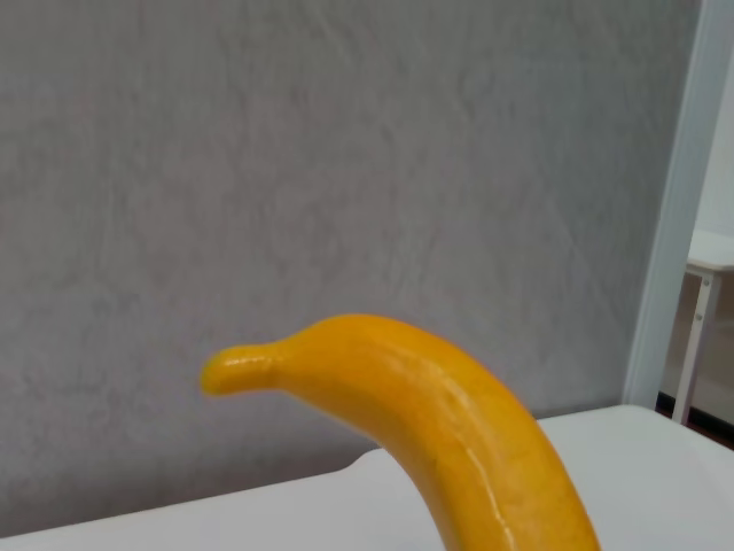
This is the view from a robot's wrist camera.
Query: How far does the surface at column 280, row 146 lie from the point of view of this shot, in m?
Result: 0.558 m.
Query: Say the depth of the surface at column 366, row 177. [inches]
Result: 23.4 in.
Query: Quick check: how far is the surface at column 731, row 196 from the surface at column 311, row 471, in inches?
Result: 47.2 in.
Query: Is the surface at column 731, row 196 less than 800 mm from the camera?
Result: Nope.
